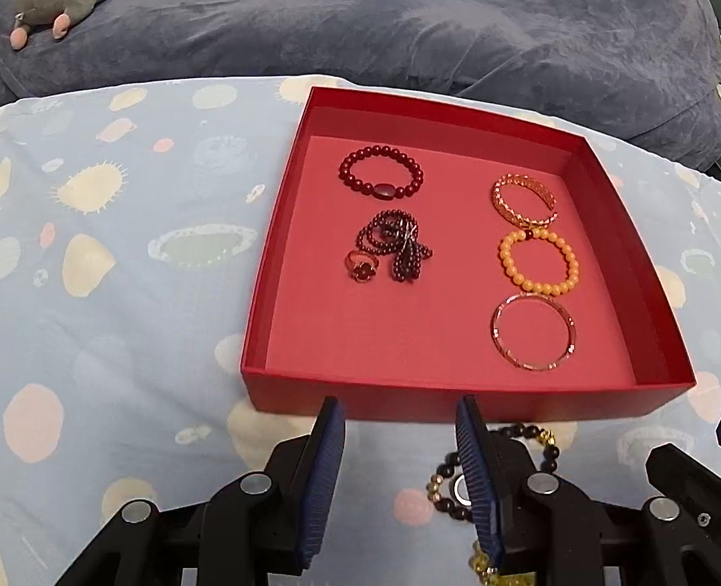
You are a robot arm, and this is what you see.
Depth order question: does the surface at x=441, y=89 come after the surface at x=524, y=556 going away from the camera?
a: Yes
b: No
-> a
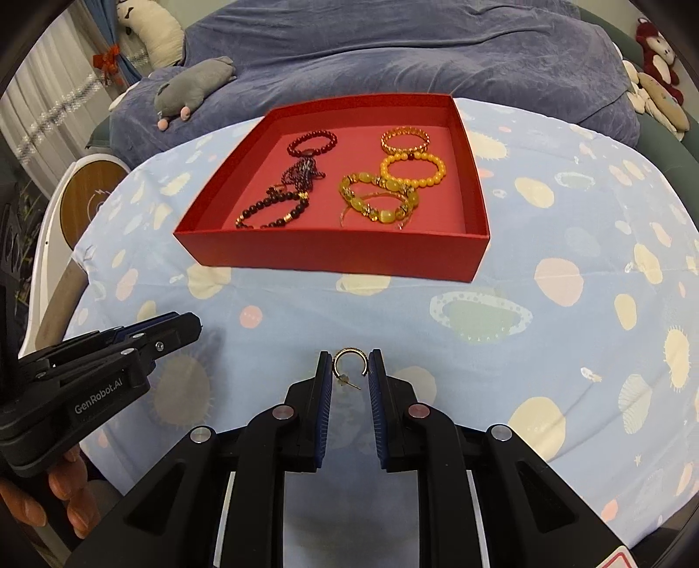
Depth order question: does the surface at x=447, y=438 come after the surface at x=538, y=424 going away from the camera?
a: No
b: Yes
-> a
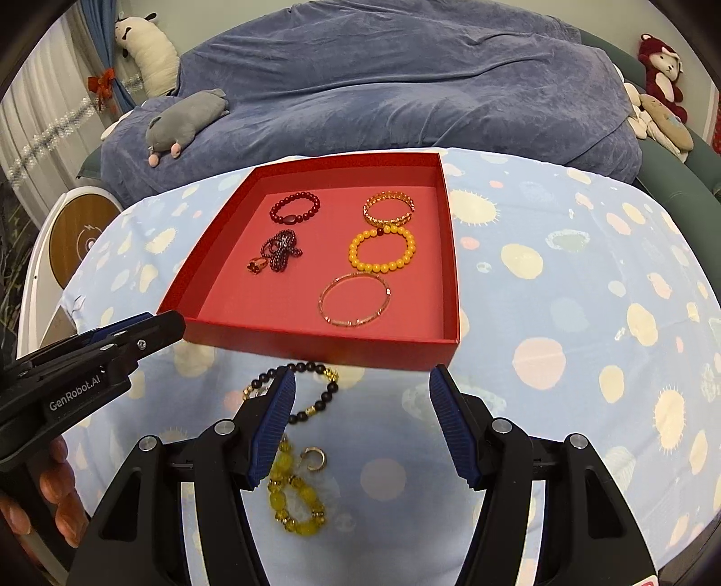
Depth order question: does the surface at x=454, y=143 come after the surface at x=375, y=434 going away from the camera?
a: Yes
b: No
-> a
